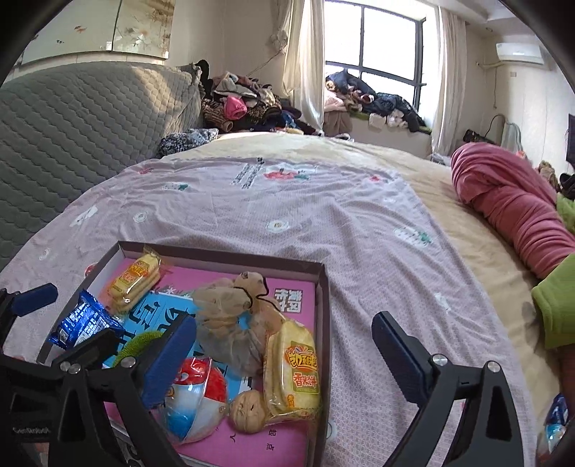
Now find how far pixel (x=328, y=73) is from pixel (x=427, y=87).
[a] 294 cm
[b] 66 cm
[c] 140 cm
[c]

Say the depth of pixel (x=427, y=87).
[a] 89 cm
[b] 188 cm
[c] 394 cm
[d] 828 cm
[b]

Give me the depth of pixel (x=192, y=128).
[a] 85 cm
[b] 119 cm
[b]

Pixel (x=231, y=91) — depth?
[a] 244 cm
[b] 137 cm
[b]

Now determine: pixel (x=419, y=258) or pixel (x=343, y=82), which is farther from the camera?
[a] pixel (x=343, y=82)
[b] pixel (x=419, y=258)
[a]

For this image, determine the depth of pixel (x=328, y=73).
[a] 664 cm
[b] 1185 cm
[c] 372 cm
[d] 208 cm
[d]

